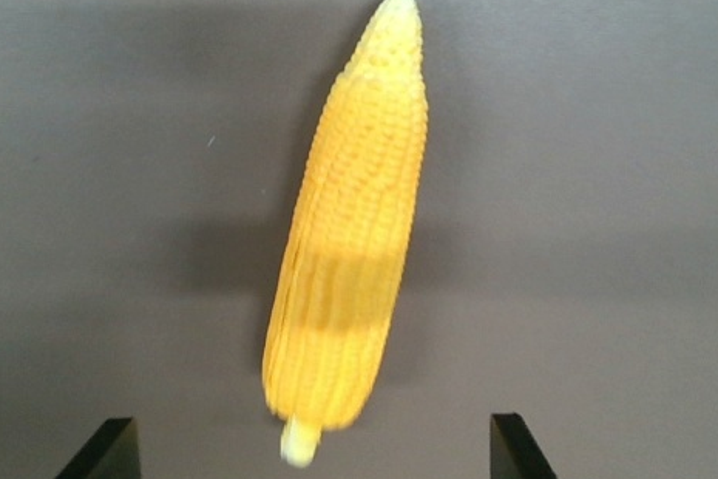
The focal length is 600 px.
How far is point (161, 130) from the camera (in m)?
0.26
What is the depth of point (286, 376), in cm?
24.5
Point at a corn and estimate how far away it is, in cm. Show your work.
Location: (354, 214)
Edges: (293, 214), (409, 242)
Size in pixels = √((409 - 293)² + (242 - 214)²) = 119 px
Physical size ≈ 4.6 cm
Depth = focal length × physical size / size in pixels = 600 × 4.6 / 119 = 23.2 cm
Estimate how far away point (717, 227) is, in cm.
26.6
